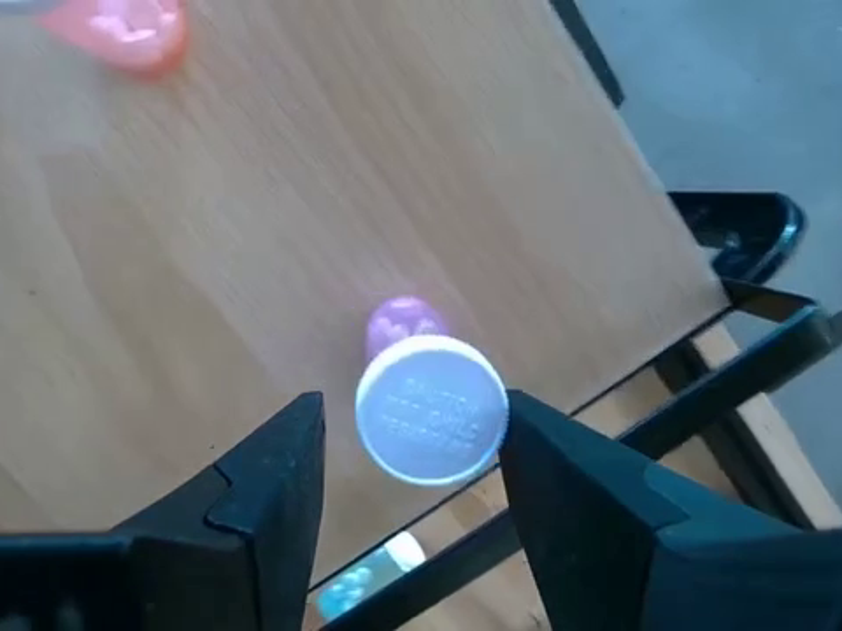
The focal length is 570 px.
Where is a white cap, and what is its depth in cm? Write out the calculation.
Position in the image: (430, 397)
Endpoints: (356, 410), (507, 410)
Apparent span = 507 - 356 = 151 px
Real span ~ 2.6 cm
Distance = focal length * real span / apparent span = 570 * 2.6 / 151 = 9.8 cm
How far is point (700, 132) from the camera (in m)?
1.091
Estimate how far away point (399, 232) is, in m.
0.154
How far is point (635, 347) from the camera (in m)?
0.162
